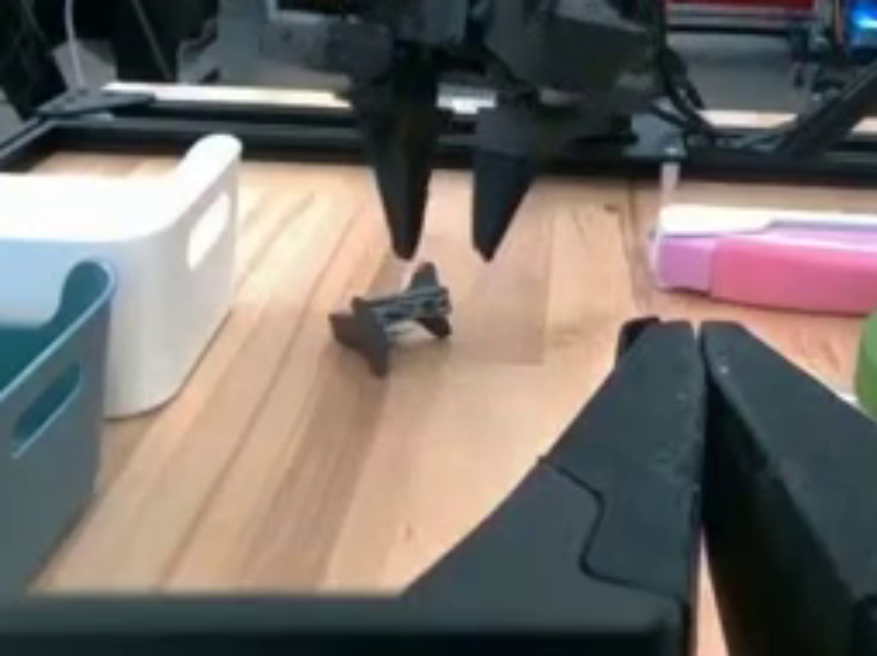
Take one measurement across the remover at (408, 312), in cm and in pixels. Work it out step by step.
Actual size ≈ 5.3 cm
Endpoints: (345, 348), (447, 291)
Apparent size = sqrt((447 - 345)^2 + (348 - 291)^2) = 117 px
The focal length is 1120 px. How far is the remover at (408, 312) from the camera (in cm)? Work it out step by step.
Distance from the camera = focal length * actual size / apparent size = 1120 * 5.3 / 117 = 50.7 cm
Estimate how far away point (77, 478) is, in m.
0.37
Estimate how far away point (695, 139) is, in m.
0.78
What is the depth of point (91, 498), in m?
0.39
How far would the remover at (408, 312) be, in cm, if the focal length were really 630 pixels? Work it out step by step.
Distance from the camera = focal length * actual size / apparent size = 630 * 5.3 / 117 = 28.5 cm
